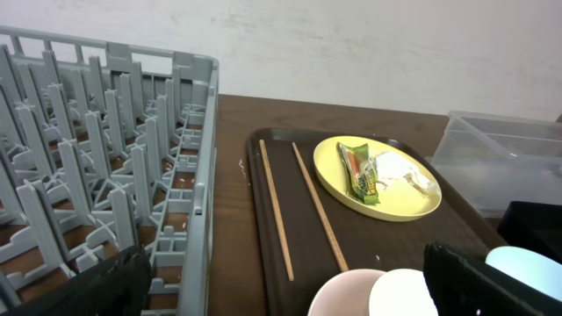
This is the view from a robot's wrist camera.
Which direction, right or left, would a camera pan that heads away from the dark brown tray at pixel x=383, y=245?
Left
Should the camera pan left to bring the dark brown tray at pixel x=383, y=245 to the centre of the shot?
No
